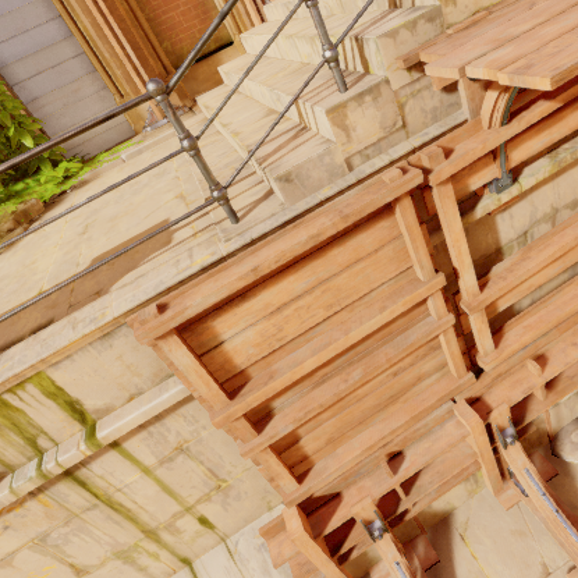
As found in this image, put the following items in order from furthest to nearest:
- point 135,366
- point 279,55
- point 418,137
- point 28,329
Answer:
point 279,55
point 28,329
point 135,366
point 418,137

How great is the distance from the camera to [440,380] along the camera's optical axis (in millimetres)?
3962

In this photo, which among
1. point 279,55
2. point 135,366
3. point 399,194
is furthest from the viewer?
point 279,55

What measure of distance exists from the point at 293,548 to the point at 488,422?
6.77ft

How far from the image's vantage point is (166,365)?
10.5 feet

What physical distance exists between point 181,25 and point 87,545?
726 centimetres

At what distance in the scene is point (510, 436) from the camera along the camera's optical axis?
3984 mm

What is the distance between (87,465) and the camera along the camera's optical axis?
342 cm

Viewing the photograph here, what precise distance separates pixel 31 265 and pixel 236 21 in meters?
5.36

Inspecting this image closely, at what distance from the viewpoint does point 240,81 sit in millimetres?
2580

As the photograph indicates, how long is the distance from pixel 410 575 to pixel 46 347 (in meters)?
3.48

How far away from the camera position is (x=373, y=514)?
3.94 m

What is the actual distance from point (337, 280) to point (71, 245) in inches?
114

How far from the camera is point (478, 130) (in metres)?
2.86

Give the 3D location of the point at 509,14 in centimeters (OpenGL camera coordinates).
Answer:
(130, 163, -238)

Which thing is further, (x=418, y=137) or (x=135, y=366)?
(x=135, y=366)

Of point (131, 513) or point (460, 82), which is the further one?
point (131, 513)

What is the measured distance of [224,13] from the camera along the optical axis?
2.37m

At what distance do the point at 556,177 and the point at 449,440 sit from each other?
7.95ft

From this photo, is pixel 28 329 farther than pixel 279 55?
No

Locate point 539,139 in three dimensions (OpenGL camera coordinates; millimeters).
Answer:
(1867, 1109, -3054)

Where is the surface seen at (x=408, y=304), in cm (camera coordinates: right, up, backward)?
(89, -10, -322)

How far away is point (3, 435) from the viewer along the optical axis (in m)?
3.10
